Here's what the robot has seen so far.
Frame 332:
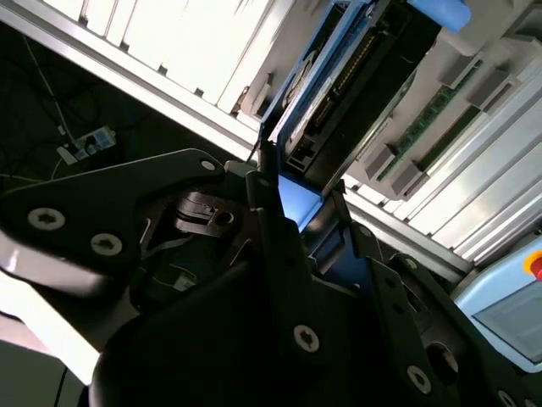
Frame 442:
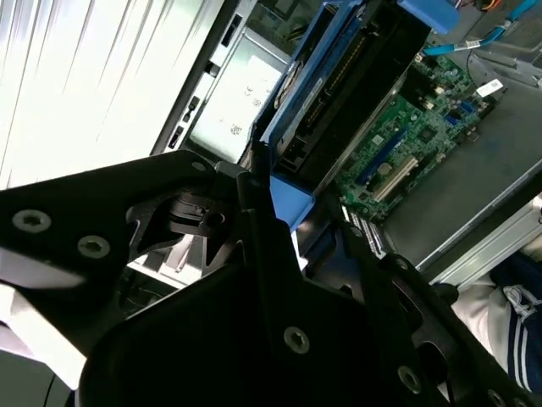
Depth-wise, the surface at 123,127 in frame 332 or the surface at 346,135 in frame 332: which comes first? surface at 346,135 in frame 332
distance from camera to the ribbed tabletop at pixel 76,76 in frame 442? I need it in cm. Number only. 30.3
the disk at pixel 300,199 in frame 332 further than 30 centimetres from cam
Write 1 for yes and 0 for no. 0
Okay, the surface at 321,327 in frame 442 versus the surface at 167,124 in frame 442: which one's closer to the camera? surface at 321,327 in frame 442
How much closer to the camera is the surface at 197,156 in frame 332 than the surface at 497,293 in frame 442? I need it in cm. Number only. 63.0
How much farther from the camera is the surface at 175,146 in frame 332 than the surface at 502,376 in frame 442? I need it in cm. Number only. 115.2
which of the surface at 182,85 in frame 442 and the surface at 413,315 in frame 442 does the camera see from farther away surface at 182,85 in frame 442
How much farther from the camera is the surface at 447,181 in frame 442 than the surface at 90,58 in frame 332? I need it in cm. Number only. 14.8
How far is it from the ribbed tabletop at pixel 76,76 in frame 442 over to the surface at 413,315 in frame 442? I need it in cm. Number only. 33.4
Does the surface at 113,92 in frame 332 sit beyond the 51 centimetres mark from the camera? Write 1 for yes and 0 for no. 1
